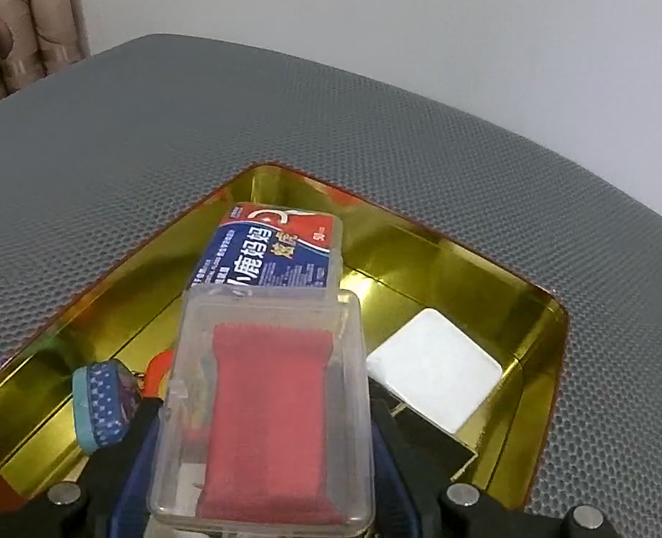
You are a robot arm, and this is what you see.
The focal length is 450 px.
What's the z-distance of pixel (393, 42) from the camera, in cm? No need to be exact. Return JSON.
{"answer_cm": 40}
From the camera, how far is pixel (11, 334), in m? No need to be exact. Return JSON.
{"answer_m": 0.19}
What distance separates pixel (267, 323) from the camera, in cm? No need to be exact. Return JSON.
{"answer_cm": 12}
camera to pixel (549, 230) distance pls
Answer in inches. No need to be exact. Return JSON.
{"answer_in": 13}
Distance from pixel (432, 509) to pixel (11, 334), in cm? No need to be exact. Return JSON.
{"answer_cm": 22}
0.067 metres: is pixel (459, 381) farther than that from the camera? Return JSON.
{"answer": true}
